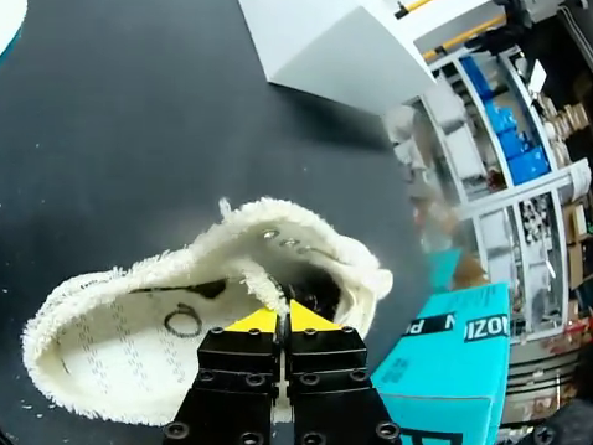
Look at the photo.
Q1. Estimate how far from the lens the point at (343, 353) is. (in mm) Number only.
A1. 80

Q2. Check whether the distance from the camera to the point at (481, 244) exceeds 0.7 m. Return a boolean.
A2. True

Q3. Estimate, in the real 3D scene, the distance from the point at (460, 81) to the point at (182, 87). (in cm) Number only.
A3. 256.4

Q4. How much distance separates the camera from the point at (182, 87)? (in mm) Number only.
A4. 194

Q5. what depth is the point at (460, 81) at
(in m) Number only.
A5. 1.804

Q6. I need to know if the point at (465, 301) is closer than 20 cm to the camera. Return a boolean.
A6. False

